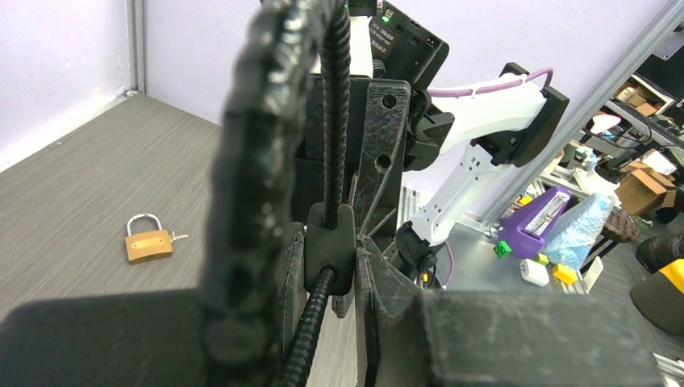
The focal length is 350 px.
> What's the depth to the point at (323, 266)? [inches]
The camera is 4.7 in from the point at (323, 266).
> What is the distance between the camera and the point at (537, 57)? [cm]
It's roughly 72.2 cm from the lens.
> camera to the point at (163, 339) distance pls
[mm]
I'd estimate 31 mm.
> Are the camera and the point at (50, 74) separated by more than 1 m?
No
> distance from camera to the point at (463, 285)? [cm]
Maybe 79.5 cm.
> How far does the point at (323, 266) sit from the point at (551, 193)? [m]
Estimated: 0.922 m.
